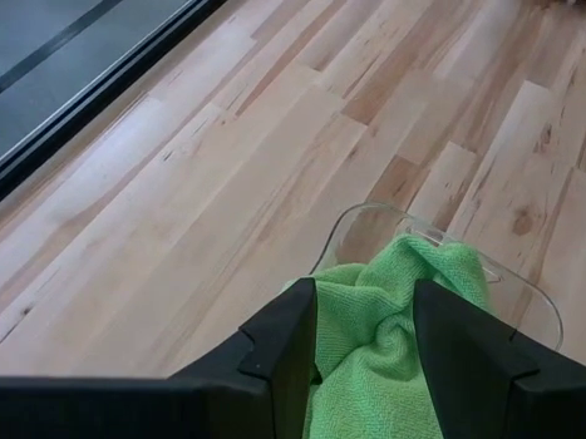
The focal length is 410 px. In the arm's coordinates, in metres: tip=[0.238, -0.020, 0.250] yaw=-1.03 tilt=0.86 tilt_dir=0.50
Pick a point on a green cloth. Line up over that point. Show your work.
Green cloth: pixel (370, 407)
Where the gripper would land: (340, 388)
Error right in the picture ~ 0.017 m
Error up in the picture ~ -0.012 m
Picture right, in the arm's axes = (cos(yaw), sin(yaw)) = (cos(-1.03), sin(-1.03)) = (0.515, -0.857)
Picture up, in the arm's axes = (-sin(yaw), cos(yaw)) = (0.857, 0.515)
Move = error right * picture right + error up * picture up = 0.017 * (0.515, -0.857) + (-0.012) * (0.857, 0.515) = (-0.002, -0.021) m
New position = tip + move = (0.238, -0.020) + (-0.002, -0.021) = (0.236, -0.041) m
Distance to move = sqrt((-0.002)**2 + (-0.021)**2) = 0.021 m
Lined up already (within 0.02 m)? 0.021 >= 0.02, so no
